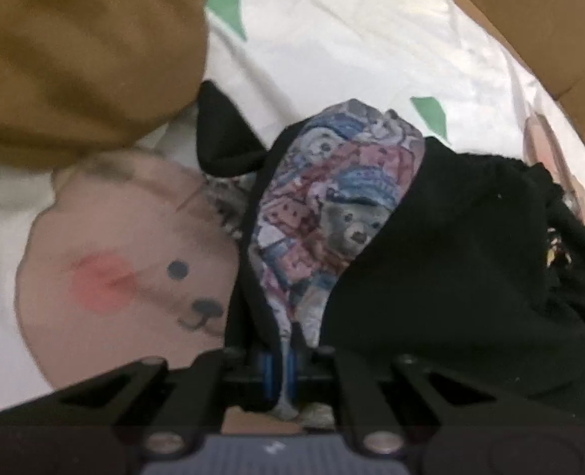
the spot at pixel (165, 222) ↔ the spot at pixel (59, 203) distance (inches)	2.6
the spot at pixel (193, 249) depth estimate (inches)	8.1
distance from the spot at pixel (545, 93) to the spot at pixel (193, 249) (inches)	23.7
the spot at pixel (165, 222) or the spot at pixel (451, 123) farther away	spot at pixel (451, 123)
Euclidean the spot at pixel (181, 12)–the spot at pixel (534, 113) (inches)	18.9
